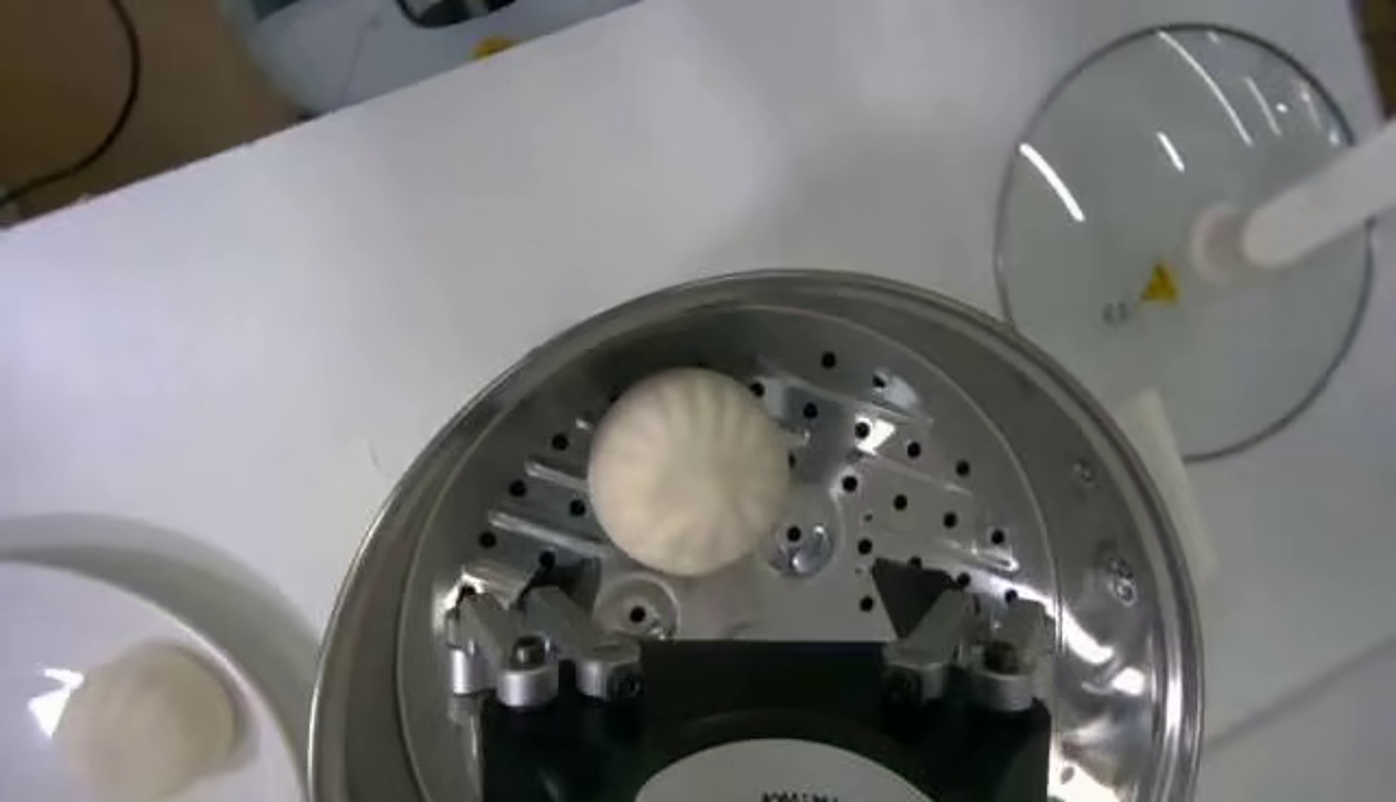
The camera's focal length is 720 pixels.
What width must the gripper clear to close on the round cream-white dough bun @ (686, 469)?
Approx. 7.3 centimeters.

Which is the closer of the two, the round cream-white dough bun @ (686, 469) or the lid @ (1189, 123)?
The round cream-white dough bun.

